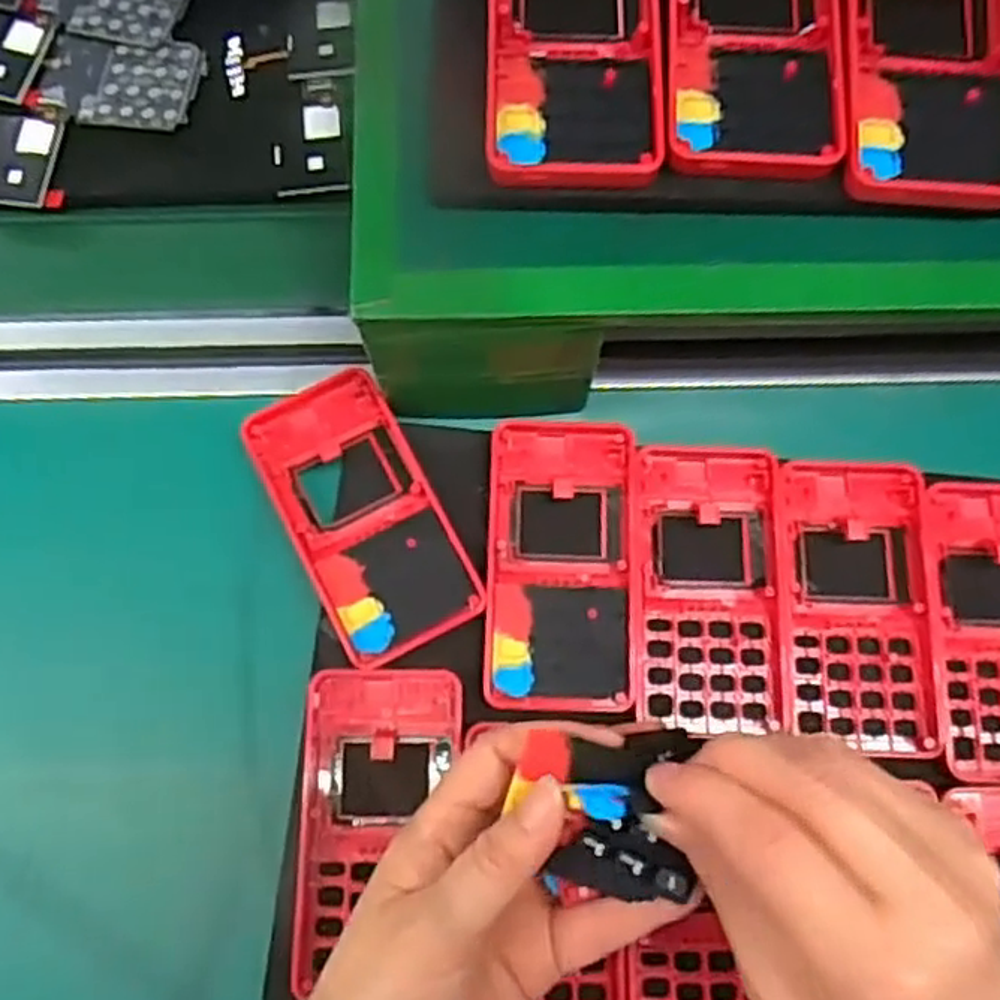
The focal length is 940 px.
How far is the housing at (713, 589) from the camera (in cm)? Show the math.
Endpoints: (704, 447), (707, 735)
Actual size ≈ 12.1 cm
Size in the image = √((707 − 704)² + (735 − 447)²) = 288 px
Depth = focal length × actual size ÷ size in the image = 940 × 12.1 ÷ 288 = 39.5 cm
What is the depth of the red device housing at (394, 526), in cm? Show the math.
Endpoints: (300, 390), (426, 642)
Actual size ≈ 12.0 cm
Size in the image = √((426 − 300)² + (642 − 390)²) = 282 px
Depth = focal length × actual size ÷ size in the image = 940 × 12.0 ÷ 282 = 40.0 cm
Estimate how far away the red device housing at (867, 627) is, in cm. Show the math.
Endpoints: (856, 462), (870, 755)
Actual size ≈ 12.3 cm
Size in the image = √((870 − 856)² + (755 − 462)²) = 293 px
Depth = focal length × actual size ÷ size in the image = 940 × 12.3 ÷ 293 = 39.5 cm
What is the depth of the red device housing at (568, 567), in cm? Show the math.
Endpoints: (561, 421), (557, 712)
Actual size ≈ 12.3 cm
Size in the image = √((561 − 557)² + (712 − 421)²) = 291 px
Depth = focal length × actual size ÷ size in the image = 940 × 12.3 ÷ 291 = 39.7 cm
